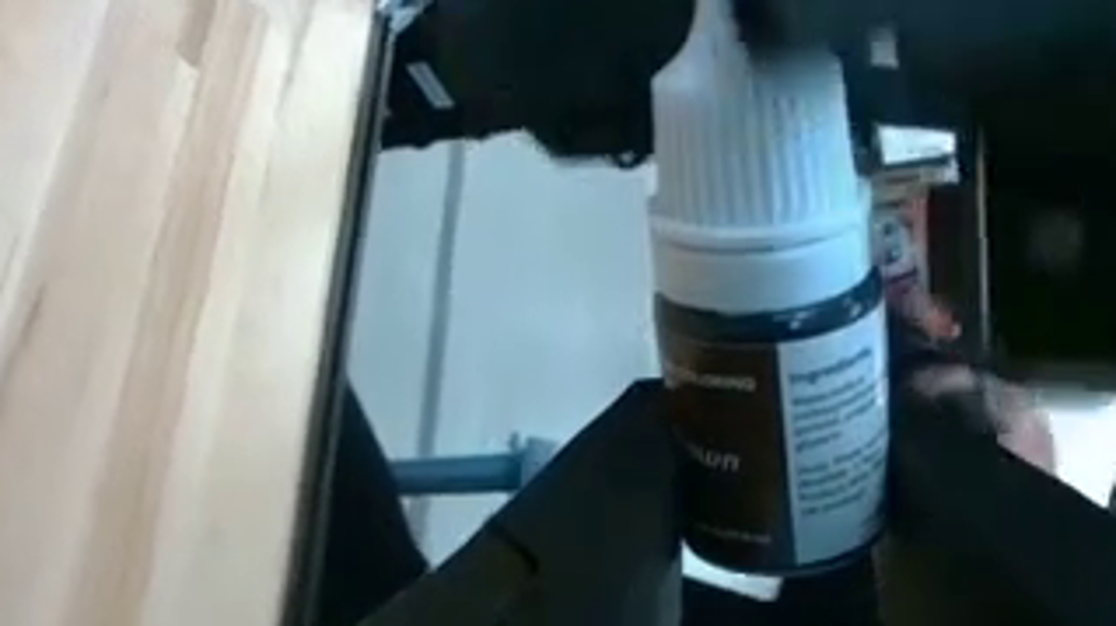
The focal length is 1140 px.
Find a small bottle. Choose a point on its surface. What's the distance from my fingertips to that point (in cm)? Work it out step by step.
Where the fingertips would meet: pixel (776, 433), depth ≈ 11.0 cm
Small bottle: pixel (767, 278), depth ≈ 8.2 cm
Forward = object depth − fingertip depth = 8.2 − 11.0 = -2.8 cm
Right of the fingertips ≈ -0.3 cm
Down from the fingertips ≈ -1.6 cm
Straight-line distance = √(forward² + right² + down²) = √((-2.8)² + (-0.3)² + (-1.6)²) = 3.2 cm
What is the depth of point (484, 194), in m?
2.652
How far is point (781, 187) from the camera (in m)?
0.081
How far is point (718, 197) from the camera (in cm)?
8.1
